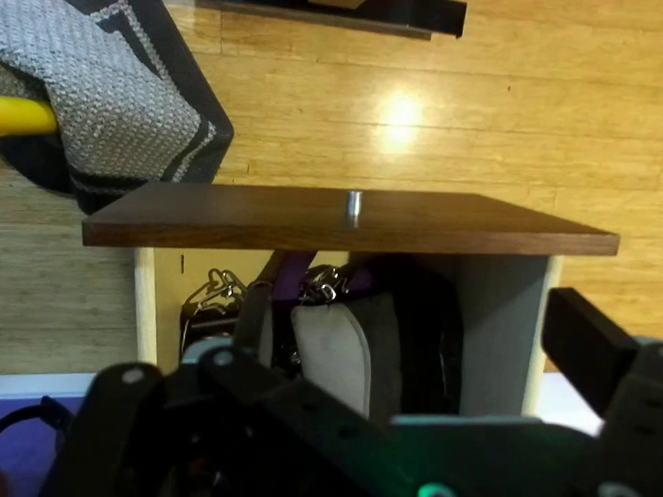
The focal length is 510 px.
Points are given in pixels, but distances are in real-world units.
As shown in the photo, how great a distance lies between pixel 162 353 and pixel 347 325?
0.562 feet

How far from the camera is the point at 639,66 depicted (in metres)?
1.50

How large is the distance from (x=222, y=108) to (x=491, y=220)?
40.99 inches

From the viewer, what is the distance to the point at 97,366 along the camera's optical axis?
1426mm

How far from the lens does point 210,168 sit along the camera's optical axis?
1333 millimetres

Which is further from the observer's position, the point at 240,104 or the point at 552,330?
the point at 240,104

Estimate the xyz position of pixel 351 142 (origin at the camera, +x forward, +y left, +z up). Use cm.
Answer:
(139.9, -5.3, 29.2)

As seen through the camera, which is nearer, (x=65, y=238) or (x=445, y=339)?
(x=445, y=339)

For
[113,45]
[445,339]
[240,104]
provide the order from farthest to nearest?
[240,104]
[113,45]
[445,339]

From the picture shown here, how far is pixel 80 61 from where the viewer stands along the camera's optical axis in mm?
987

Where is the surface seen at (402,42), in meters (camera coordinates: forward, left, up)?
(1.351, -0.185, 0.545)

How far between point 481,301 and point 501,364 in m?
0.07

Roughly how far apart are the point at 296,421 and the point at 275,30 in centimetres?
133.7

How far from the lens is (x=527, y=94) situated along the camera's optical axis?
4.780 feet

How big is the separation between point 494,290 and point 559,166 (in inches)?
48.03

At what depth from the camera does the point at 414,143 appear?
1.44 meters

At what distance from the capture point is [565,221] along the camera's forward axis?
15.51 inches

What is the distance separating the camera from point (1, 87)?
962 millimetres

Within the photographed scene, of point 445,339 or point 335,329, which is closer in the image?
point 335,329

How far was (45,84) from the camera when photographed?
939 mm

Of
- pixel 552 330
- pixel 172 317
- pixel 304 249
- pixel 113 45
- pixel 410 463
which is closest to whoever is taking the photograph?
pixel 410 463

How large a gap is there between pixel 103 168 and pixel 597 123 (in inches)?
53.57

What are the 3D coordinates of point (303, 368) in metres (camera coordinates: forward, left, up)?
(0.468, 0.026, -0.111)
